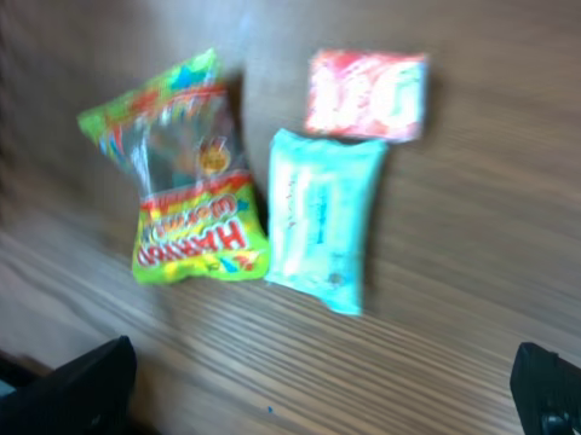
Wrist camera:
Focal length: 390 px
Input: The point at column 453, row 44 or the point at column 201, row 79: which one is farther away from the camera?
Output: The point at column 201, row 79
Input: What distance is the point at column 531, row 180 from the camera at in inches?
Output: 10 inches
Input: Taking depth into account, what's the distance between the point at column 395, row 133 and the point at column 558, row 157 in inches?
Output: 4 inches
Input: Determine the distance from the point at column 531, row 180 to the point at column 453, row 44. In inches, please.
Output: 4 inches
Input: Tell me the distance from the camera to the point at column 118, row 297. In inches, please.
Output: 16 inches
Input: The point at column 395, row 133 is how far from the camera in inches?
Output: 10 inches
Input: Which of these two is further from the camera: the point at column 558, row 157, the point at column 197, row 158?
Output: The point at column 197, row 158
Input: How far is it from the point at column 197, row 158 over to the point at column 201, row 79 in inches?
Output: 2 inches
